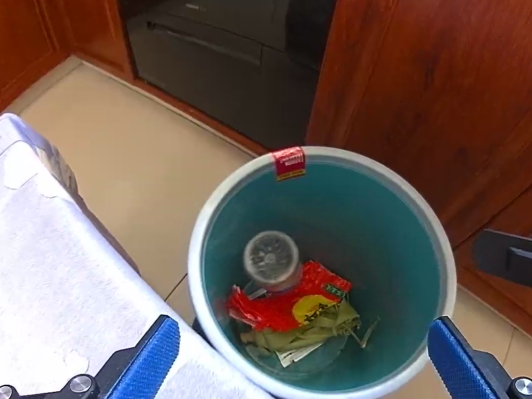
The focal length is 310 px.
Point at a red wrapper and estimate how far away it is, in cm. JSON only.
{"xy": [275, 311], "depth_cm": 39.9}
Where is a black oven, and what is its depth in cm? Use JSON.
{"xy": [219, 20], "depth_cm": 46.1}
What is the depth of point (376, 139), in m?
0.496
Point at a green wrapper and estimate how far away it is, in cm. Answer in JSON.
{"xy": [311, 337], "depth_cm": 42.6}
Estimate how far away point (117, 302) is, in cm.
16.2
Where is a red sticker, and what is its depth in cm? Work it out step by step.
Pixel: (289, 163)
Edge pixels: (274, 167), (305, 160)
Size in pixels = √((305 − 274)² + (167 − 160)²) = 32 px
Physical size ≈ 3.1 cm
Depth = focal length × physical size ÷ size in pixels = 310 × 3.1 ÷ 32 = 30.0 cm
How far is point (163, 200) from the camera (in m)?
0.729
